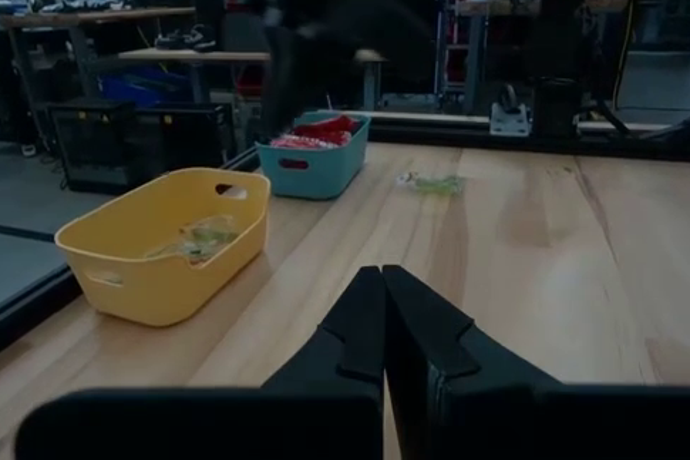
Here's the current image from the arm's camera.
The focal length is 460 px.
Teleop here, how wide is the yellow bin seen at (150, 289) so I can set the jaws (cm)?
15.1
